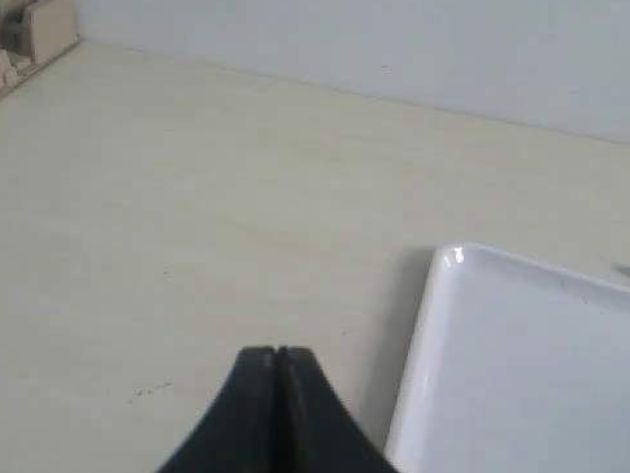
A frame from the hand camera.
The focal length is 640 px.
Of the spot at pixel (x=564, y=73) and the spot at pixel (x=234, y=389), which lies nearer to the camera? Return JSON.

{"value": "spot at pixel (x=234, y=389)"}

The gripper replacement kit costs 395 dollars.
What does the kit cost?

The kit costs 395 dollars.

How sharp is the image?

The image is somewhat soft and lacks fine detail.

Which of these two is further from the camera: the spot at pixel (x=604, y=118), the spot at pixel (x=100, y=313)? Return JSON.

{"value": "spot at pixel (x=604, y=118)"}

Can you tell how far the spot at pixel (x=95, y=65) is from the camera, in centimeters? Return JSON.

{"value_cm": 65.9}

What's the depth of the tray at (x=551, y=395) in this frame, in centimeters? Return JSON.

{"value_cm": 37.4}

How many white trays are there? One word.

One

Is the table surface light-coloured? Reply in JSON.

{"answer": "yes"}

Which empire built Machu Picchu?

The Inca Empire

